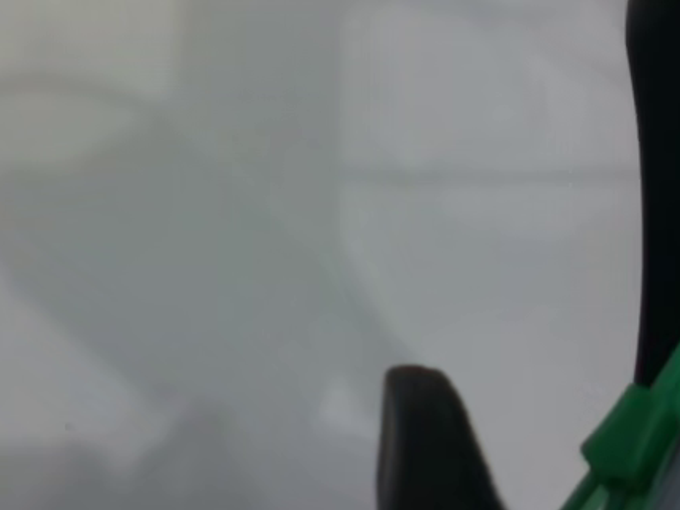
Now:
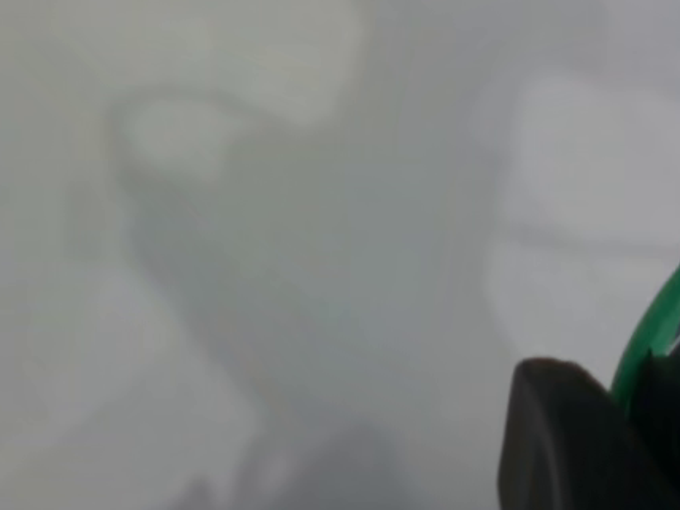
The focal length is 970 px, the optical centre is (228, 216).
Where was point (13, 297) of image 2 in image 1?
out of view
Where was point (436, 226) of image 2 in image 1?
[217, 133]
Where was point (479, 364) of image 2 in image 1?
[257, 259]
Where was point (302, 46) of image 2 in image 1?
out of view
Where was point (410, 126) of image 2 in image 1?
[192, 39]
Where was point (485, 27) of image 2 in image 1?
out of view
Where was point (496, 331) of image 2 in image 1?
[273, 228]
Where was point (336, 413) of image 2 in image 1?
[124, 312]
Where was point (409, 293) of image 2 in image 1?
[192, 197]
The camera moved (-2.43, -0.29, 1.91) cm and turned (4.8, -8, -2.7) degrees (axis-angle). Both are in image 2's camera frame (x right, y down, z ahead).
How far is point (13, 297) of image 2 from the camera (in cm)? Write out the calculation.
Same point in image 1: out of view, so can't triangulate
Depth by eye ≈ 28.9 cm
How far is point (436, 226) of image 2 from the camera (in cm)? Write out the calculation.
Same point in image 1: (217, 133)
Lens distortion: small
Without the rotation = (217, 133) rotated by (-4.8, 8, 2.7) degrees = (355, 217)
Shift in x = 355 - 436 = -81 px
Pixels from centre = 355 - 228 = 127 px
Depth = (focal length × move right - pixels from centre × move ahead) / shift = (970 × (-2.43) - 127 × 1.91) / (-81) = (-2357.1 - 242.57) / (-81) = -2599.67 / (-81) = 32.1 cm
